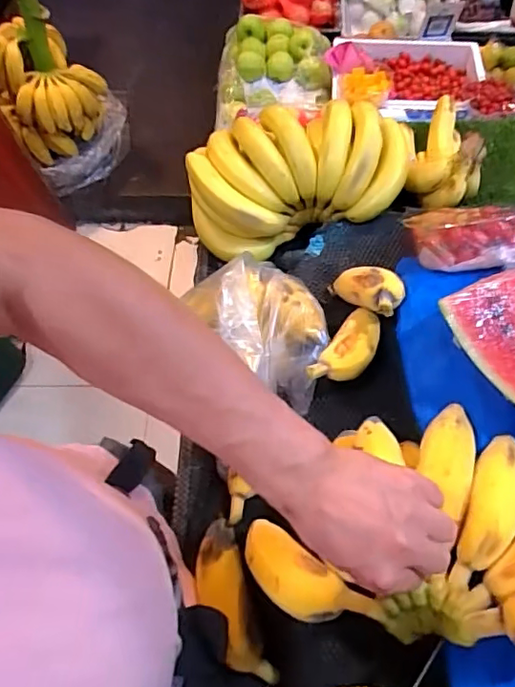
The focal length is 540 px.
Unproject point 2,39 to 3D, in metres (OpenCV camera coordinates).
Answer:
(-0.772, -0.932, 1.660)

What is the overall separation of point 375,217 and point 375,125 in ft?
0.37

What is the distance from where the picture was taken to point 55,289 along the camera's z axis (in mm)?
320

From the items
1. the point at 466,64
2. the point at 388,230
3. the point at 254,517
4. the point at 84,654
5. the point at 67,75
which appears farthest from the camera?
the point at 67,75

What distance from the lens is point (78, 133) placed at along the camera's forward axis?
1829 mm

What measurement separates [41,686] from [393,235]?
523 millimetres

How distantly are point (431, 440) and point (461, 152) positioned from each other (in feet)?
1.26

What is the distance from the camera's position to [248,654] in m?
0.54

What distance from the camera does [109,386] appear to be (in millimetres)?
359

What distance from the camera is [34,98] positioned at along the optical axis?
1.75 m

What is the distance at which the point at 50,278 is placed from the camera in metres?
0.32

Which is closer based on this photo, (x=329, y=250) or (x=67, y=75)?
(x=329, y=250)

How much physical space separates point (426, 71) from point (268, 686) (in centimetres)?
152.8

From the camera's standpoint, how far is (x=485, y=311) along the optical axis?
419 millimetres

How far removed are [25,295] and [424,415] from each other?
34.9 centimetres

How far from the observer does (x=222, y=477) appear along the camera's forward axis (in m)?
0.64

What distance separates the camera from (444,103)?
0.72 metres

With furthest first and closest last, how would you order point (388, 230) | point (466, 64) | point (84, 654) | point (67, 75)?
point (67, 75), point (466, 64), point (388, 230), point (84, 654)

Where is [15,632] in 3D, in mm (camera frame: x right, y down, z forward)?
(-118, 142, 298)

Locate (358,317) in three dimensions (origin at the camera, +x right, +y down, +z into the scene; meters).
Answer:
(0.113, -0.030, 0.583)

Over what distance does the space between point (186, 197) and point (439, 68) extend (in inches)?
36.46

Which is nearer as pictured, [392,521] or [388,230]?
[392,521]

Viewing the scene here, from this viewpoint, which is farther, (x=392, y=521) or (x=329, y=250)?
(x=329, y=250)
